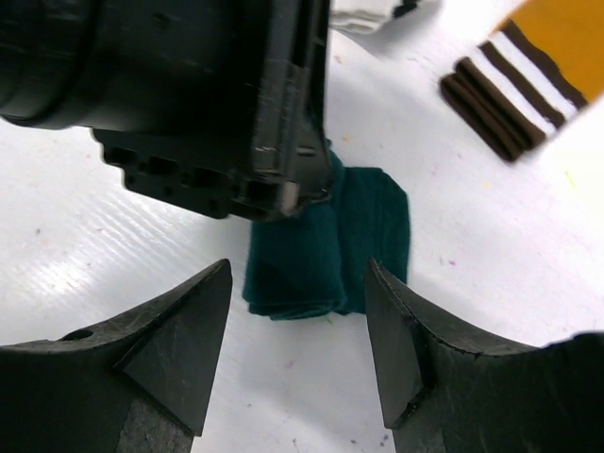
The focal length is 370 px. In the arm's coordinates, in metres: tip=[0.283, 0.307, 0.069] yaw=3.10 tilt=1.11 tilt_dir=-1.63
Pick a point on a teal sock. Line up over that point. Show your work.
Teal sock: pixel (307, 260)
Where the gripper would land: (297, 278)
Offset right in the picture ≈ 0.005 m
Offset up in the picture ≈ 0.009 m
Picture right, in the arm's axes = (cos(yaw), sin(yaw)) = (cos(3.10), sin(3.10)) = (-0.999, 0.042)
Picture up, in the arm's axes = (-sin(yaw), cos(yaw)) = (-0.042, -0.999)
Move = offset right × picture right + offset up × picture up = 0.005 × (-0.999, 0.042) + 0.009 × (-0.042, -0.999) = (-0.005, -0.009) m
Goal = tip + move = (0.283, 0.307) + (-0.005, -0.009) = (0.278, 0.298) m
Length of the move = √((-0.005)² + (-0.009)²) = 0.010 m
Lined up before the move (within 0.02 m)? 0.010 < 0.02, so yes
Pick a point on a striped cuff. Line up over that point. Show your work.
Striped cuff: pixel (508, 90)
Where the gripper would land: (297, 278)
Offset right in the picture ≈ 0.131 m
Offset up in the picture ≈ 0.121 m
Picture right, in the arm's axes = (cos(yaw), sin(yaw)) = (cos(3.10), sin(3.10)) = (-0.999, 0.042)
Picture up, in the arm's axes = (-sin(yaw), cos(yaw)) = (-0.042, -0.999)
Move = offset right × picture right + offset up × picture up = 0.131 × (-0.999, 0.042) + 0.121 × (-0.042, -0.999) = (-0.136, -0.115) m
Goal = tip + move = (0.283, 0.307) + (-0.136, -0.115) = (0.147, 0.192) m
Length of the move = √((-0.136)² + (-0.115)²) = 0.178 m
Lined up before the move (within 0.02 m)? 0.178 ≥ 0.02, so no
